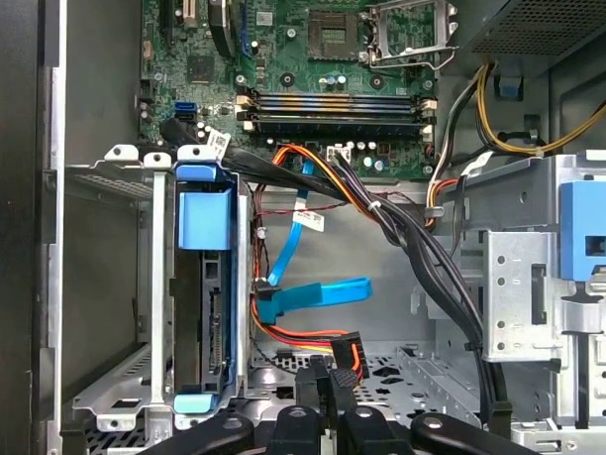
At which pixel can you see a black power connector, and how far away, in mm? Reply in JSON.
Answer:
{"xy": [348, 352], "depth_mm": 201}

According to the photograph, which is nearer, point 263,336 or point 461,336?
point 461,336

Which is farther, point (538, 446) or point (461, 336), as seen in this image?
point (461, 336)

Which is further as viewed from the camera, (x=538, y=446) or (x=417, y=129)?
(x=417, y=129)

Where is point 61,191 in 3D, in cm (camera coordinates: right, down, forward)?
(-10.4, -1.5, 16.7)

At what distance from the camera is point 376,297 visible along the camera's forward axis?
1.121ft

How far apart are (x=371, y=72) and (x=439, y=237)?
0.149 metres

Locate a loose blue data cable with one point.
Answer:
(316, 295)

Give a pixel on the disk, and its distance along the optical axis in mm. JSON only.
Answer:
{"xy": [204, 320], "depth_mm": 183}

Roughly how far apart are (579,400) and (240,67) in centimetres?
31.5

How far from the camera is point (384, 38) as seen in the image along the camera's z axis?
12.80 inches

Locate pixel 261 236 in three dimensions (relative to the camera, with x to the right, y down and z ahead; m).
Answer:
(-0.027, 0.006, 0.259)

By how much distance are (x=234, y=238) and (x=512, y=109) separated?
0.949ft

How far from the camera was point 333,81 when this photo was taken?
1.053ft

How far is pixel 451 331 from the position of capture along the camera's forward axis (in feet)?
1.000

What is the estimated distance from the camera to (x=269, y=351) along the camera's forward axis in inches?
13.03

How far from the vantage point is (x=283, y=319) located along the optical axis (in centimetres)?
33.7

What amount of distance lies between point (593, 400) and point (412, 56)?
10.60 inches

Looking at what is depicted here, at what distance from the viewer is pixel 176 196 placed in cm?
18.3

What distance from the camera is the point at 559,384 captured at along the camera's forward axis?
183mm
